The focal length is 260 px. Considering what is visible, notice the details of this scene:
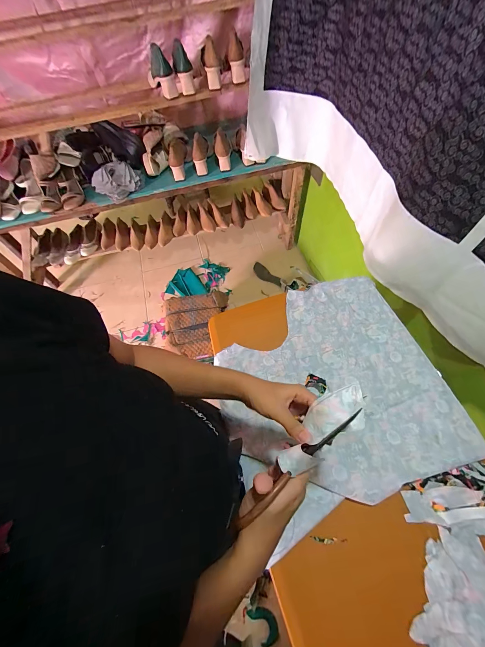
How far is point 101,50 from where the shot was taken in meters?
1.011

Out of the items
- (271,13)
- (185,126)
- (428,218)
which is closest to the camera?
(428,218)

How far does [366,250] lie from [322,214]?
0.651 meters

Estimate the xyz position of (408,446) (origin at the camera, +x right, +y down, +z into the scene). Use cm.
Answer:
(32.7, 24.3, 51.5)

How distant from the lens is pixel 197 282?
66.60 inches

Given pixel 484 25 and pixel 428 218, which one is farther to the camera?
pixel 428 218

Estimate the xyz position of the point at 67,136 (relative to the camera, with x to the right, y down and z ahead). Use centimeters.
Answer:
(-73.8, -78.8, 110.1)

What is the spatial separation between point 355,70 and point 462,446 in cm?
108.0

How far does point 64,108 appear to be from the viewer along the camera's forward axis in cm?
113.7

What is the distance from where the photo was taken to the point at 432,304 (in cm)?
73.6

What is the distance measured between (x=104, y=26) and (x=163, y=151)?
38.7cm

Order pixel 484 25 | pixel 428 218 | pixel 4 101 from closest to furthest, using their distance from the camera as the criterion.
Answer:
1. pixel 484 25
2. pixel 428 218
3. pixel 4 101

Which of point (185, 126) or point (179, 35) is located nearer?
point (179, 35)

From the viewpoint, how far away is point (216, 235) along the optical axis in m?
1.778

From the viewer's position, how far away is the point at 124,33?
0.949 meters

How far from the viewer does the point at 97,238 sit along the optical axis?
1.544m

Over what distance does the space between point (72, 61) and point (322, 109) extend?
3.419 feet

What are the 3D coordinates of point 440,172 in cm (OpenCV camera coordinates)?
(42.5, -32.3, 55.9)

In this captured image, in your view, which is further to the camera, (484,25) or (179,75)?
(179,75)

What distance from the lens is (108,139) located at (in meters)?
1.113

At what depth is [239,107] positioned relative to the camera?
1368 millimetres

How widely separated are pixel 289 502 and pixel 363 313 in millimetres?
524

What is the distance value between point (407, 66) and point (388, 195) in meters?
0.282
